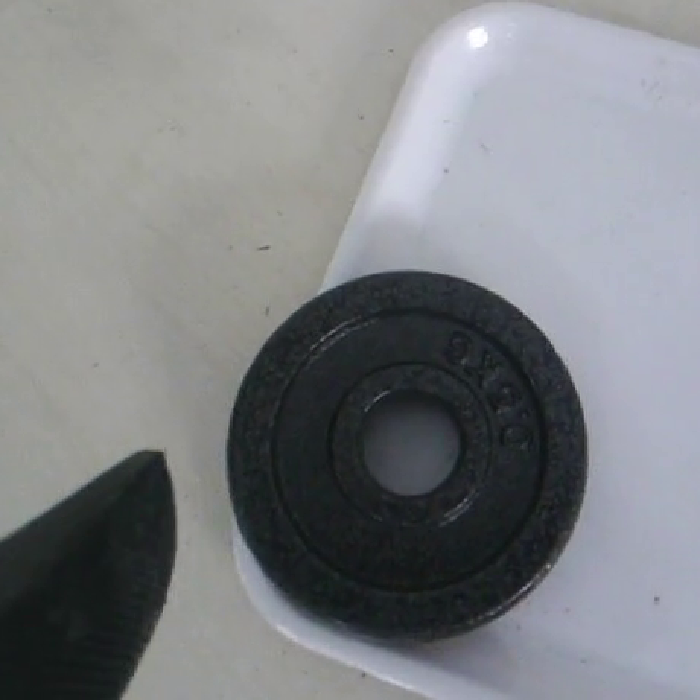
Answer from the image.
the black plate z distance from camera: 18.7cm.
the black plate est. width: 8.9cm.
